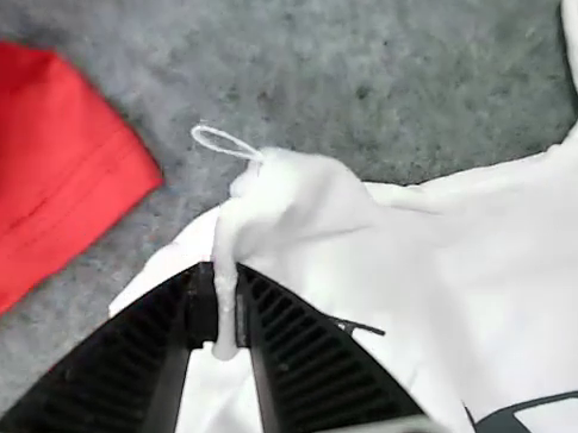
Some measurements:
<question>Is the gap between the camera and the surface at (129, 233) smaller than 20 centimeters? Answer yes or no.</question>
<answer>Yes.</answer>
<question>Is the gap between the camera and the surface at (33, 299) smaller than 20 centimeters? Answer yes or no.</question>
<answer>Yes.</answer>
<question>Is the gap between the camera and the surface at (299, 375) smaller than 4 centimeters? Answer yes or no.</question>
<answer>No.</answer>
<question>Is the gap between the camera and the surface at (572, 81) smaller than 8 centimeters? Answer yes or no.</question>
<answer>No.</answer>
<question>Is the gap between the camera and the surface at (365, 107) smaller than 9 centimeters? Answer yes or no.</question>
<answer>No.</answer>
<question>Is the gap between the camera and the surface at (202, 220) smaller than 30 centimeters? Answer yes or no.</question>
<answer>Yes.</answer>
